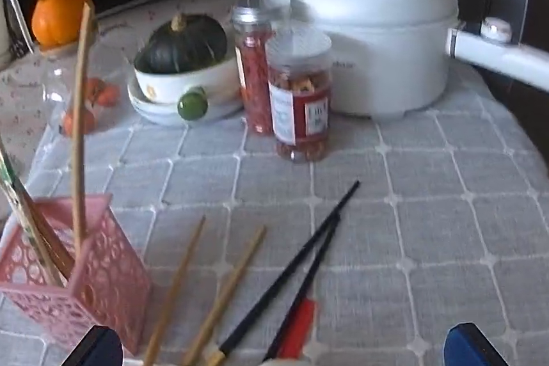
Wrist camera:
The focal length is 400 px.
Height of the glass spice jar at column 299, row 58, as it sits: 0.117 metres
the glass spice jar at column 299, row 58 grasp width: 0.054 metres
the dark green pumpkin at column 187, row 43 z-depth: 0.402 metres
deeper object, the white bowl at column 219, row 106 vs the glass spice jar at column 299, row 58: the white bowl
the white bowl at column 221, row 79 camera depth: 0.397 metres
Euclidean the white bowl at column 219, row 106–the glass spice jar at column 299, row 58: 0.141 metres
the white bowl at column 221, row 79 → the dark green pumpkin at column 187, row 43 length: 0.064 metres
